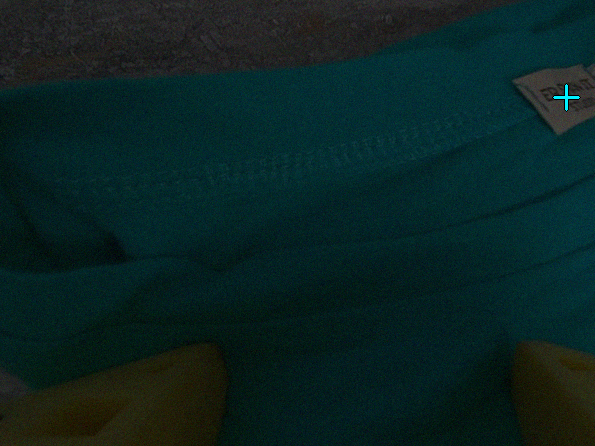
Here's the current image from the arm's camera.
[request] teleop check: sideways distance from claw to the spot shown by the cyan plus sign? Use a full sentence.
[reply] Measured left/right from the fingertips, the spot shown by the cyan plus sign sits 4.8 cm right.
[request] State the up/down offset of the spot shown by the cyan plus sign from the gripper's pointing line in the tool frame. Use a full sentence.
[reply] The gripper's vertical error to the spot shown by the cyan plus sign, expressed in its own frame, is 4.6 cm up.
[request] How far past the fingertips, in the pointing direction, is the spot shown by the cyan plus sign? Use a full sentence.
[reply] Along the tool axis, the spot shown by the cyan plus sign sits beyond the tool tip by 4.1 cm.
